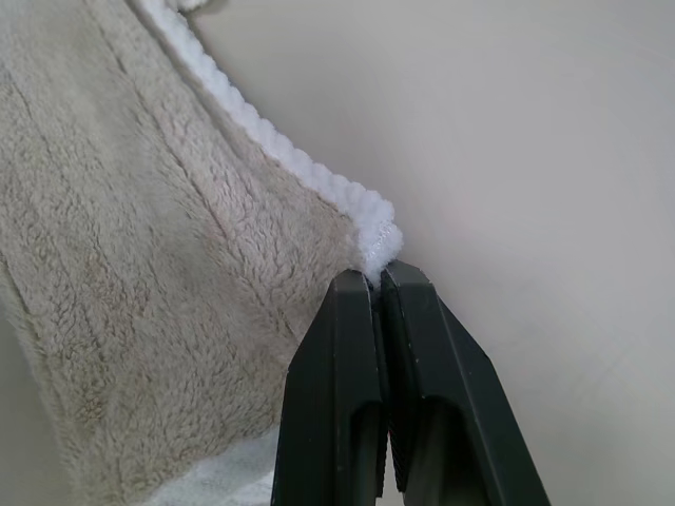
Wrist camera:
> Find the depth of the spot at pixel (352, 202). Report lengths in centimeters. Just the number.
9.5
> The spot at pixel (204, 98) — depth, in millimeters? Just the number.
112
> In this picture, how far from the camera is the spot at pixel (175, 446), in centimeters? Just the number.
8.5
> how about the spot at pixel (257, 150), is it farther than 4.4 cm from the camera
yep
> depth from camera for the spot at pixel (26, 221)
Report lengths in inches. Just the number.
4.0
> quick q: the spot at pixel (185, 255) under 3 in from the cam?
nope
